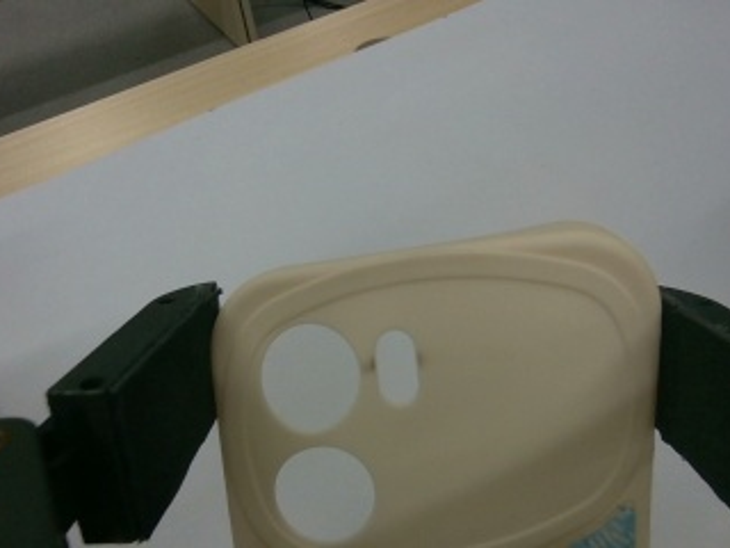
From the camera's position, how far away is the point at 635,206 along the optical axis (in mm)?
271

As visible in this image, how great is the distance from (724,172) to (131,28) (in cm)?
195.5

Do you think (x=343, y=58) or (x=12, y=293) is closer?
(x=12, y=293)

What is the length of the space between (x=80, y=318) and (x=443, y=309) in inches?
8.69

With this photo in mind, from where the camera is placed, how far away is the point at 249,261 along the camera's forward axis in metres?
0.260

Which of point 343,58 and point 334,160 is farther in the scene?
point 343,58

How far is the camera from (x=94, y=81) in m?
1.563

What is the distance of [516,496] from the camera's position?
83 mm

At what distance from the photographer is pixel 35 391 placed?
221 millimetres

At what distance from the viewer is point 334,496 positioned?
0.188 meters

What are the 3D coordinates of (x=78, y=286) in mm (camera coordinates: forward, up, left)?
(256, -6, 145)

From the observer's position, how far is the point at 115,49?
5.496 feet

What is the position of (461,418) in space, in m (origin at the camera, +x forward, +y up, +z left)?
(0.081, -0.024, -0.016)

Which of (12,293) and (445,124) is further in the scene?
(445,124)

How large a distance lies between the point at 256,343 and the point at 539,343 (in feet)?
0.156

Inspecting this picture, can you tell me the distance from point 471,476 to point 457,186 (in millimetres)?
225

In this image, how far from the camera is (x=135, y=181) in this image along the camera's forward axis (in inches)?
11.88

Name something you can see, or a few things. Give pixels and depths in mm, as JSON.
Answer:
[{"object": "cream phone case", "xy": [439, 387], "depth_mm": 81}]
